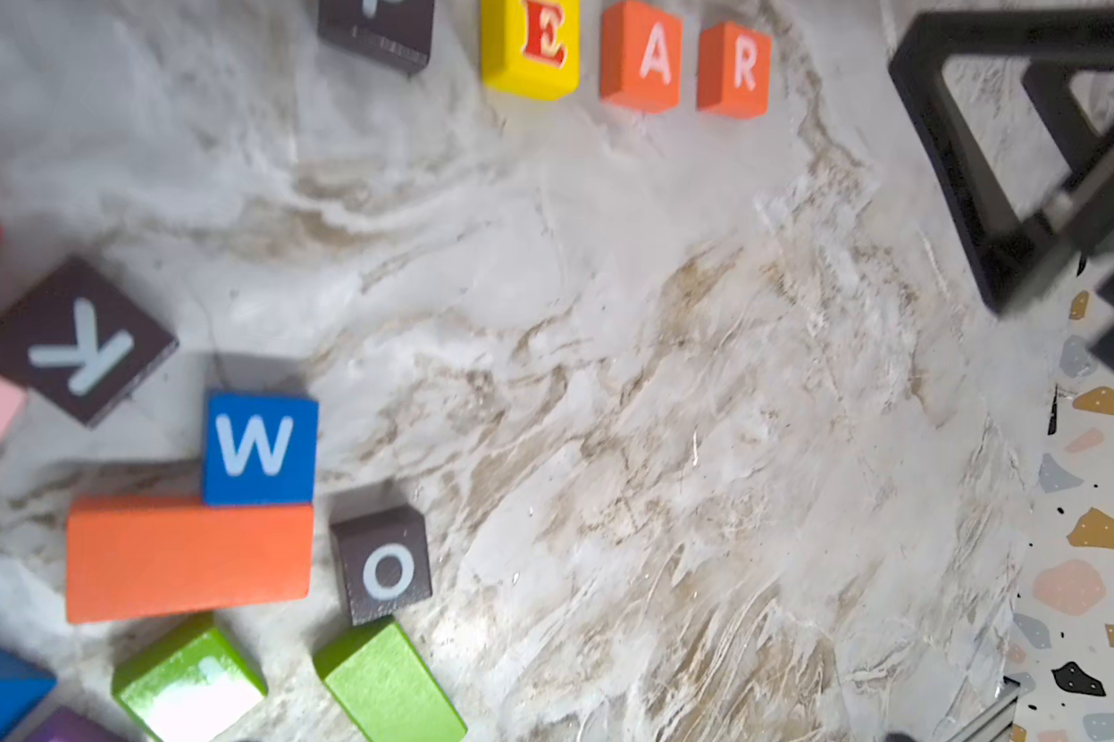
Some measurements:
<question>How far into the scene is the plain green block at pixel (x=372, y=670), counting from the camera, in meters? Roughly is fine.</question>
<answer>Its depth is about 0.21 meters.</answer>
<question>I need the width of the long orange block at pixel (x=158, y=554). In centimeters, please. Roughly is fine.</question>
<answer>The long orange block at pixel (x=158, y=554): about 3 centimeters.</answer>
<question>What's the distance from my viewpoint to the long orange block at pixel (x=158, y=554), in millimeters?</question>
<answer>The long orange block at pixel (x=158, y=554) sits about 166 millimeters away.</answer>
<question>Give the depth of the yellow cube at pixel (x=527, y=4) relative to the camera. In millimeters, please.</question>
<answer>Depth: 193 millimeters.</answer>
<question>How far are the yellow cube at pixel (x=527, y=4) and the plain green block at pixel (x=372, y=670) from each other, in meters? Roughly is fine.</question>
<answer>I'd say 0.21 meters.</answer>
